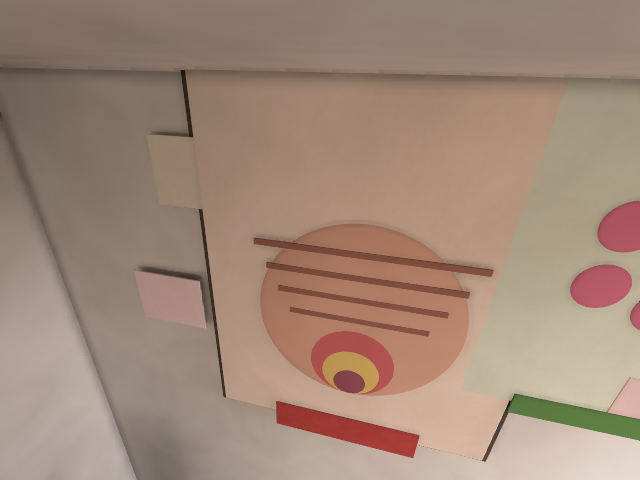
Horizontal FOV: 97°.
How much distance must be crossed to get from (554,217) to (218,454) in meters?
1.86

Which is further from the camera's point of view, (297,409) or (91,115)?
(297,409)

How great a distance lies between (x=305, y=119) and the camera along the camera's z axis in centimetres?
73.2

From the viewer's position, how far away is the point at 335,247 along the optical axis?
0.85m

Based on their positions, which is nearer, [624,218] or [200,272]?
[624,218]

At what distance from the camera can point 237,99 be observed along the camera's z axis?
0.75 metres

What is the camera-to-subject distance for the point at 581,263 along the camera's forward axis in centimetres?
72.2

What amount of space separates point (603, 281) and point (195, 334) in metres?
1.38

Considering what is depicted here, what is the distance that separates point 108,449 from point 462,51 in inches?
93.38

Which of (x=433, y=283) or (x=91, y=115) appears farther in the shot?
(x=91, y=115)

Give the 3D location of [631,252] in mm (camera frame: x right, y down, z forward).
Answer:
(756, 30, 688)

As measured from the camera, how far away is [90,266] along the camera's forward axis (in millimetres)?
1186

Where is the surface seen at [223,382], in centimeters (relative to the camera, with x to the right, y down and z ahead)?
(-42.2, 62.3, 123.8)

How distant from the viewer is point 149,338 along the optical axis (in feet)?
4.21

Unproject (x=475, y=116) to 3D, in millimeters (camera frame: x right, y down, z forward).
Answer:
(356, -283, 649)

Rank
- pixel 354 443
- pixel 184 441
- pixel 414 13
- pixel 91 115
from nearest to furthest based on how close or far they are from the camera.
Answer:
pixel 414 13 < pixel 91 115 < pixel 354 443 < pixel 184 441

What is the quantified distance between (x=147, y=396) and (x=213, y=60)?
5.313 feet

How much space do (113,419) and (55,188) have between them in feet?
4.46

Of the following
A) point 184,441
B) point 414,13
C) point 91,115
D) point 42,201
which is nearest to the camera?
point 414,13

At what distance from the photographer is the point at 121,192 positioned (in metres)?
1.00

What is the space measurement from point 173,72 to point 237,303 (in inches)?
29.46

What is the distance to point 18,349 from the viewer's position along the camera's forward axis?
3.697 ft

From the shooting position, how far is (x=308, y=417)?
3.850 feet
